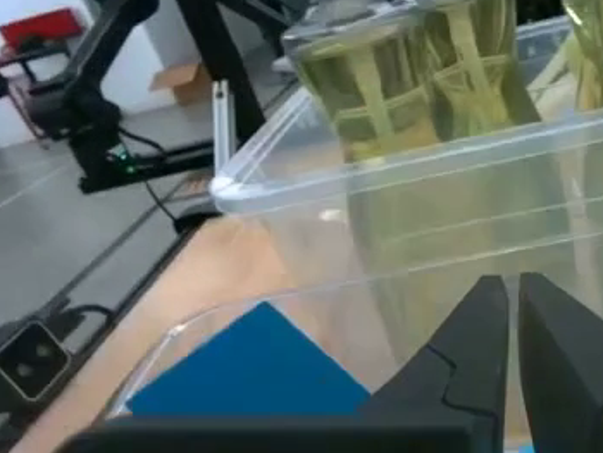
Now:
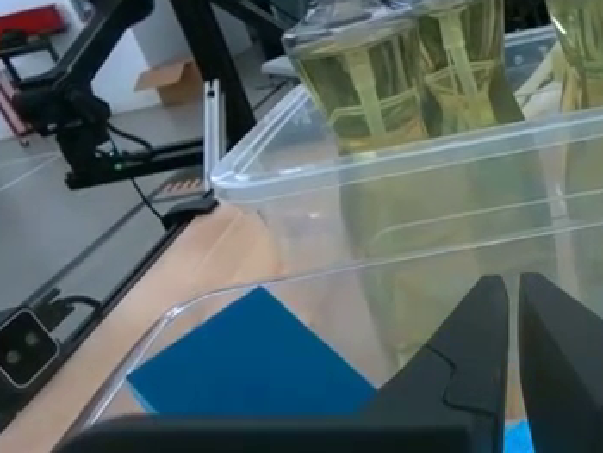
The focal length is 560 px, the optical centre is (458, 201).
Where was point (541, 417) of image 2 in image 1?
on the gripper
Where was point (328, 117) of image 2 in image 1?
[331, 121]
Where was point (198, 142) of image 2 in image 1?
[210, 143]
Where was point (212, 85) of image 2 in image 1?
[221, 85]
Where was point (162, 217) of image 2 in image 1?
[175, 221]
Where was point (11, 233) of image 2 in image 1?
[33, 234]
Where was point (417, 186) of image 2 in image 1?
[427, 193]
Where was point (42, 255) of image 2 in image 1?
[63, 256]
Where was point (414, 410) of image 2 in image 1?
on the gripper
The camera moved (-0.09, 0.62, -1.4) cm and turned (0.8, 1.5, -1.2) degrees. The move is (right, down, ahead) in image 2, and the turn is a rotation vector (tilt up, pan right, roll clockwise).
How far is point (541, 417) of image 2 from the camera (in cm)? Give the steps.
Match in image 1: it moves with the camera, so can't triangulate
Depth ≈ 8.3 cm
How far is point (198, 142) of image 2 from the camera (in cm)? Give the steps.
Match in image 1: (210, 143)
Lens distortion: small
Without the rotation = (210, 143) rotated by (-0.8, -1.5, 1.2) degrees = (194, 145)
Parallax in x = 194 - 198 = -4 px, too small to triangulate
Depth ≈ 81.9 cm
